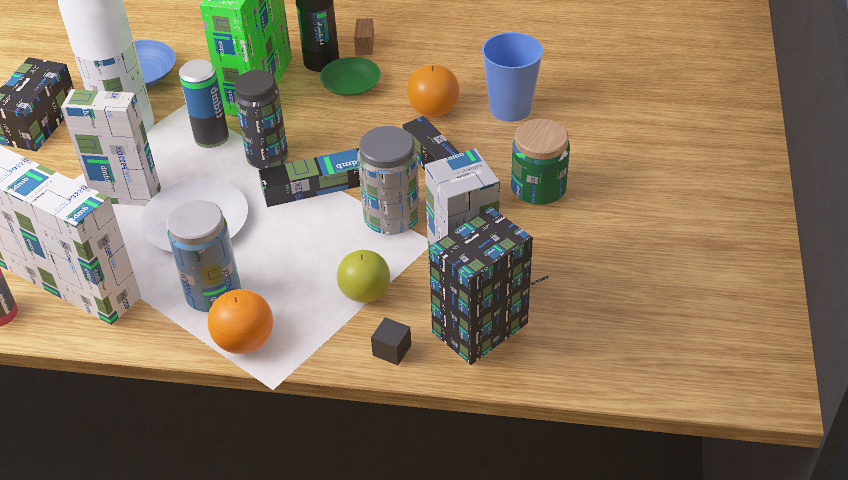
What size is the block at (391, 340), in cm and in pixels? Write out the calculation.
Physical size ≈ 4.9 cm
Opposite edges: (384, 359), (398, 322)
Size in pixels = √((398 - 384)² + (359 - 322)²) = 40 px
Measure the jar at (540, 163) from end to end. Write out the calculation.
Physical size ≈ 11.9 cm
Opposite edges: (539, 204), (542, 119)
Size in pixels = √((542 - 539)² + (204 - 119)²) = 85 px
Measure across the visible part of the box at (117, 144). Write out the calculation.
Physical size ≈ 10.1 cm
Opposite edges: (77, 155), (146, 137)
Size in pixels = √((146 - 77)² + (155 - 137)²) = 71 px
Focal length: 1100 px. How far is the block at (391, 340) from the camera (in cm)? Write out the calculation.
Depth = focal length · physical size / size in pixels = 1100 · 4.9 / 40 = 134.8 cm
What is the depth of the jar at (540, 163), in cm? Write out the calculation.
Depth = focal length · physical size / size in pixels = 1100 · 11.9 / 85 = 154.0 cm
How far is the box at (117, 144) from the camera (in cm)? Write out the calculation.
Depth = focal length · physical size / size in pixels = 1100 · 10.1 / 71 = 156.5 cm
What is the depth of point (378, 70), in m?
1.768
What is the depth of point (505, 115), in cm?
169.3
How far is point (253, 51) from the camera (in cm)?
165.5
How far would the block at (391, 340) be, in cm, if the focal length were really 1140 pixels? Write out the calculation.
Depth = focal length · physical size / size in pixels = 1140 · 4.9 / 40 = 139.7 cm
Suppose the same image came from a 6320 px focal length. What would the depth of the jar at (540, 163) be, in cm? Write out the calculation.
Depth = focal length · physical size / size in pixels = 6320 · 11.9 / 85 = 884.8 cm
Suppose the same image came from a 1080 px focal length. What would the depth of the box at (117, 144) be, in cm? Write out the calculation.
Depth = focal length · physical size / size in pixels = 1080 · 10.1 / 71 = 153.6 cm
